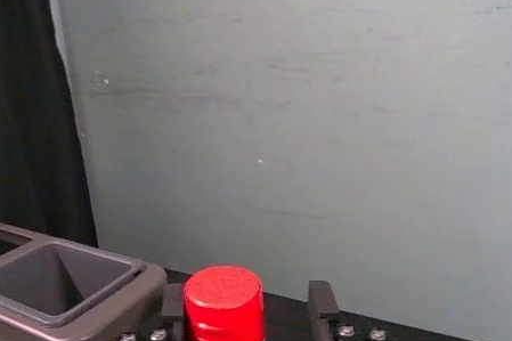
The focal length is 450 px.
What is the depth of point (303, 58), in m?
0.690
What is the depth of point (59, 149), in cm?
92.2
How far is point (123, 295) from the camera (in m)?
0.184
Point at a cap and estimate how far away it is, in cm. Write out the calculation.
Location: (224, 314)
Edge pixels: (186, 318), (263, 313)
Span in pixels = √((263 - 186)² + (318 - 313)²) = 77 px
Actual span ≈ 2.9 cm
Distance = focal length · actual span / span in pixels = 450 · 2.9 / 77 = 16.9 cm
